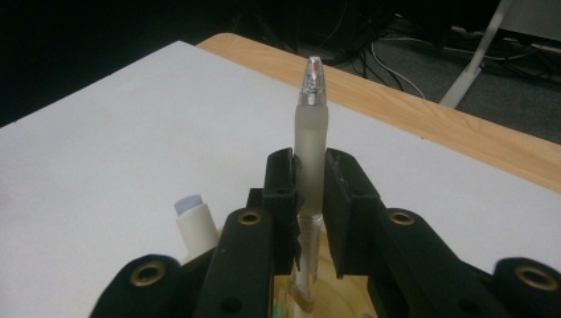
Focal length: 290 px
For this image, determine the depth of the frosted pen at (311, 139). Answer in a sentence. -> From the viewpoint of this photo, the frosted pen at (311, 139) is 0.081 m away.
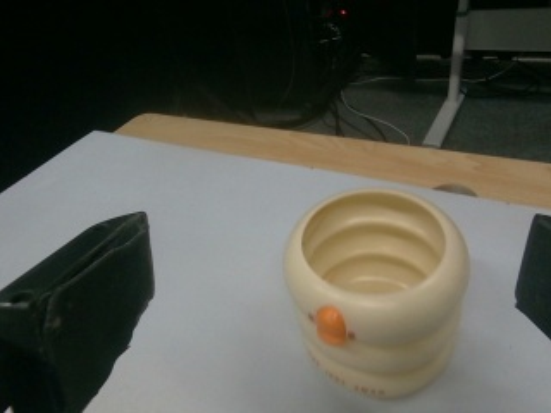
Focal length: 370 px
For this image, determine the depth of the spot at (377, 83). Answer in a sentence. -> From the viewpoint of this photo, the spot at (377, 83) is 1.922 m away.
